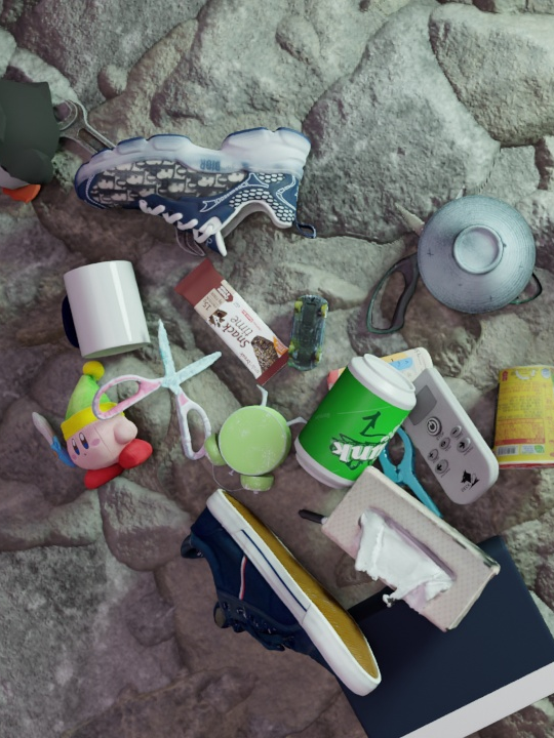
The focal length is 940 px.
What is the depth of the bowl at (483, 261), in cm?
106.0
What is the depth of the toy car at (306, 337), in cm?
110.2
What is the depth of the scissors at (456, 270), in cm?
109.9
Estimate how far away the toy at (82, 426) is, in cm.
110.6
